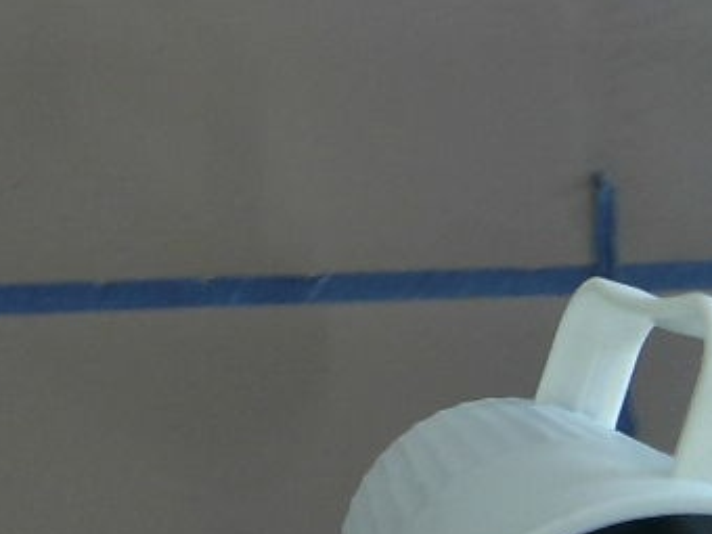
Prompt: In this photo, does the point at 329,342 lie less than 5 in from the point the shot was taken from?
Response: Nope

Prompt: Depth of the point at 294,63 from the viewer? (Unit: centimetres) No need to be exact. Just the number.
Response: 32

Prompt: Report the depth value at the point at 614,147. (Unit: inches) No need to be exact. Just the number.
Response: 13

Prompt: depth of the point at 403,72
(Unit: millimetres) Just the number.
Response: 322

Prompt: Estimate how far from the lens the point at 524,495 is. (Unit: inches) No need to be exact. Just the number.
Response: 6

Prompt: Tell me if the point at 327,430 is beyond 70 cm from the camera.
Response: Nope

